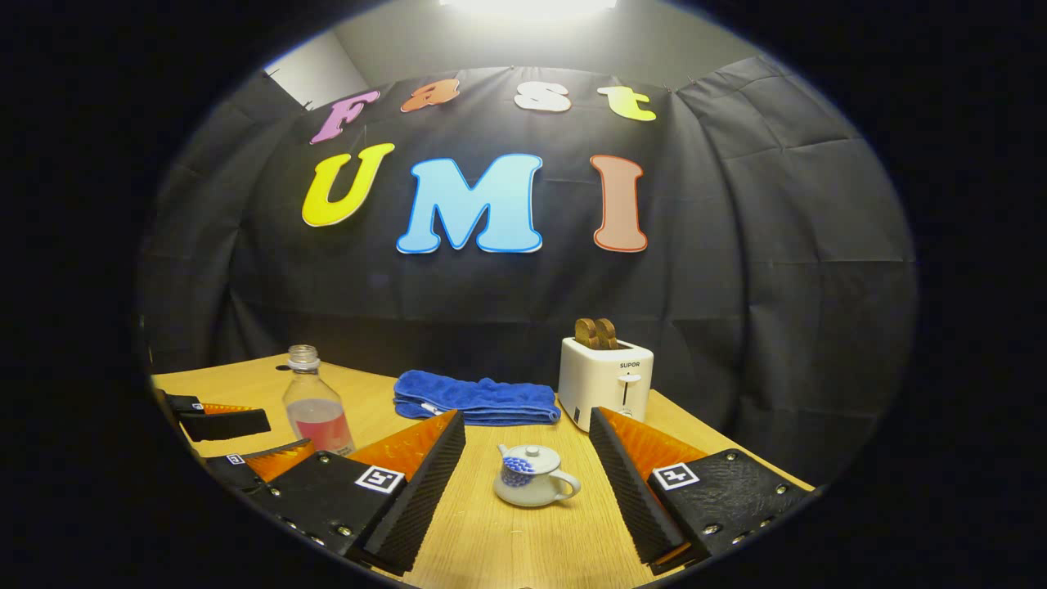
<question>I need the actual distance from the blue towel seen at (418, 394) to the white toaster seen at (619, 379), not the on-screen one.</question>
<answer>36.3 cm.</answer>
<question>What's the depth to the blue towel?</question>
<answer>44.3 cm.</answer>
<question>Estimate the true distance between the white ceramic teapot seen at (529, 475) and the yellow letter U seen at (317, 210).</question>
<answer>87.3 cm.</answer>
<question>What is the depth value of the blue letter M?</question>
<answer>58.7 cm.</answer>
